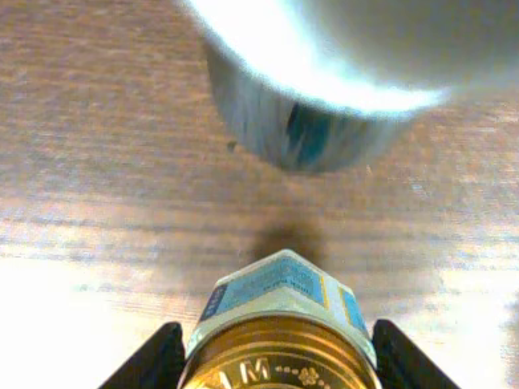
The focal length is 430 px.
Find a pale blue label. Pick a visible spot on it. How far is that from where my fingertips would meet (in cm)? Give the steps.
Where the fingertips would meet: at (278, 344), depth ≈ 9.5 cm
Pale blue label: at (283, 272), depth ≈ 10.6 cm
Ahead = object depth − fingertip depth = 10.6 − 9.5 = 1.1 cm
Right of the fingertips ≈ 0.1 cm
Down from the fingertips ≈ -1.4 cm
Distance = √(ahead² + right² + down²) = √(1.1² + 0.1² + (-1.4)²) = 1.8 cm
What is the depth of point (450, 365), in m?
0.14
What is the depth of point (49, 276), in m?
0.14
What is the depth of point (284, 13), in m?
0.11
